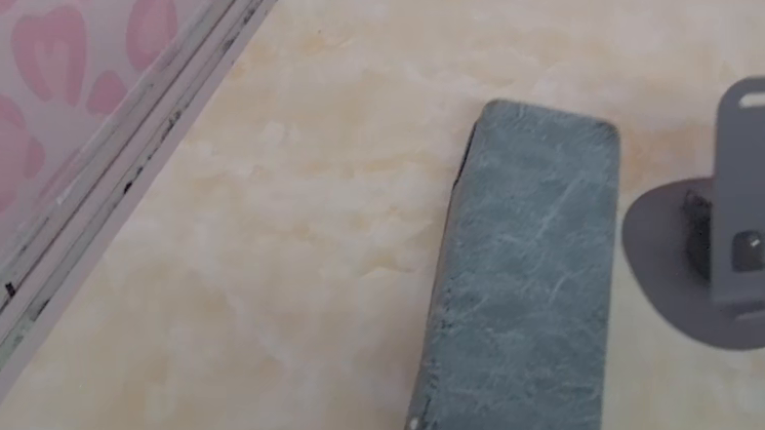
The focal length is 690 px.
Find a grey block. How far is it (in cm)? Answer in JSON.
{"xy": [501, 428], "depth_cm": 23.7}
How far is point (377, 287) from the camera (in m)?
0.31
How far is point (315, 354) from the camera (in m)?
0.29
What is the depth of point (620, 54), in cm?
40.4
